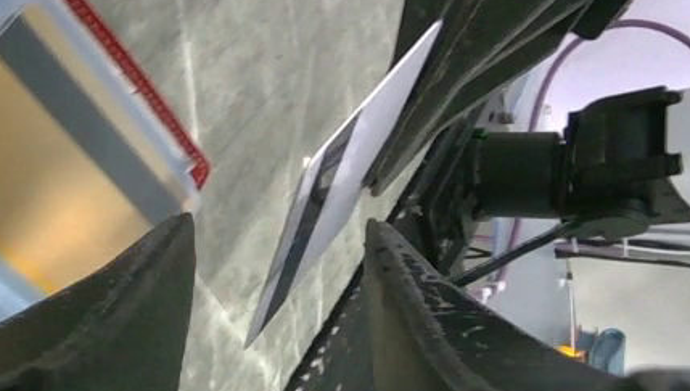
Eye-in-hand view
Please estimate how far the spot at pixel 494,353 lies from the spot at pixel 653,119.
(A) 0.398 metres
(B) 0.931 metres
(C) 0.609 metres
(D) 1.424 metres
A
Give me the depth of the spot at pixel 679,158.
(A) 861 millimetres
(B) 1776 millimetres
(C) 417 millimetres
C
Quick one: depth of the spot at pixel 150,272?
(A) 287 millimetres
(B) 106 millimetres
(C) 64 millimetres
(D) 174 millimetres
B
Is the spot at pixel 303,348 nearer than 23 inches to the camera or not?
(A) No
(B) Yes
B
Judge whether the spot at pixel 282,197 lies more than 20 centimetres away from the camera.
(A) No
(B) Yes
B
